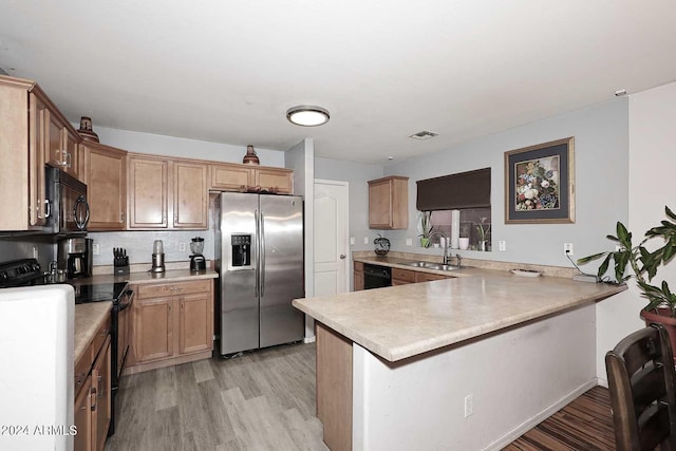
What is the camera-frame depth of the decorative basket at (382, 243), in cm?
515.2
